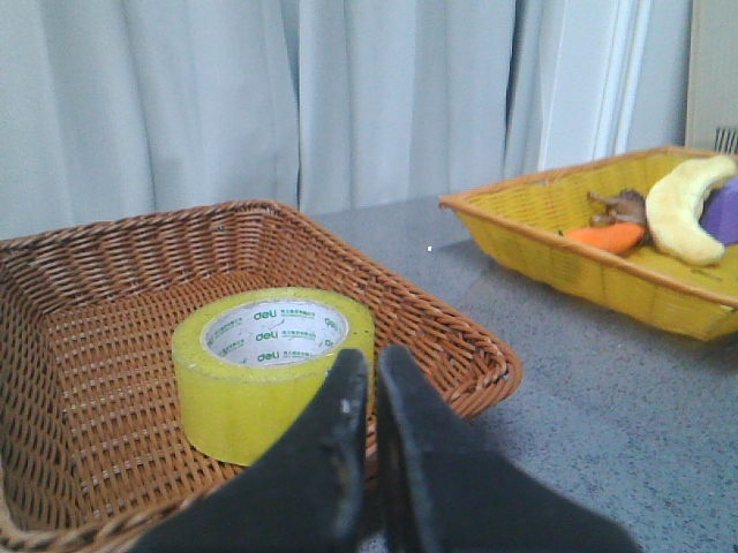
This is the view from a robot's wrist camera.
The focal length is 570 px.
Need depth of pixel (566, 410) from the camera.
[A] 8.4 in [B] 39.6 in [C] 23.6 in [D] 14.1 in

[D]

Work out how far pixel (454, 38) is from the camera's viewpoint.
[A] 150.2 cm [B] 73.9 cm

[B]

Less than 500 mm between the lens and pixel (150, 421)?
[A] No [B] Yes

[B]

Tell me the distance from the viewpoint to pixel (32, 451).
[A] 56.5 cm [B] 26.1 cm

[B]

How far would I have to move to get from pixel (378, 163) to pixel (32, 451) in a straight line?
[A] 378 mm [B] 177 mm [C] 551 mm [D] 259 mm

[C]

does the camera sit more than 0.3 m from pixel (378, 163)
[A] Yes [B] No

[A]

